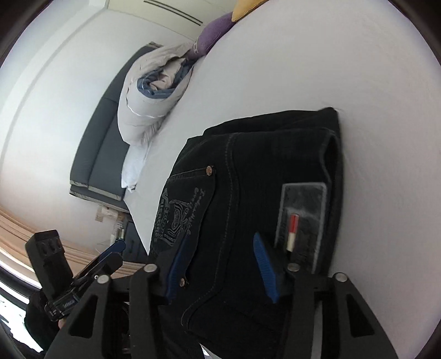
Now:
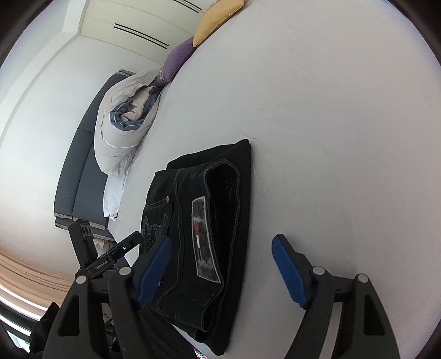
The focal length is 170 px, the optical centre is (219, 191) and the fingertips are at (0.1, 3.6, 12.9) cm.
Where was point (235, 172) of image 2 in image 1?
[336, 151]
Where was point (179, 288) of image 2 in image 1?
[221, 296]
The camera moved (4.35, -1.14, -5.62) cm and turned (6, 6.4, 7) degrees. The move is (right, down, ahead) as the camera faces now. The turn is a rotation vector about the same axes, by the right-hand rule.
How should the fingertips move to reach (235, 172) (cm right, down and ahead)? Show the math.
In image 1: (336, 151)
Lens distortion: too large to triangulate
Depth by eye ≈ 16.3 cm
Right of the camera = (x − centre x) × depth / focal length = (235 − 219) × 16.3 / 170 = 1.5 cm
Down from the camera = (y − centre y) × depth / focal length = (172 − 191) × 16.3 / 170 = -1.8 cm
Offset = (right, down, depth) − fingertips = (1.5, -1.8, 16.3) − (0.1, 3.6, 12.9) = (1.4, -5.4, 3.4) cm
Between the fingers? no
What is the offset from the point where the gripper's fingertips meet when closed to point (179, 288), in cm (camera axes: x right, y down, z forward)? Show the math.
In image 1: (221, 296)
Lens distortion: too large to triangulate
Depth by eye ≈ 16.9 cm
Right of the camera ≈ -4.6 cm
Down from the camera ≈ 11.1 cm
Offset = (right, down, depth) − fingertips = (-4.6, 11.1, 16.9) − (0.1, 3.6, 12.9) = (-4.7, 7.5, 4.0) cm
Between the fingers? no
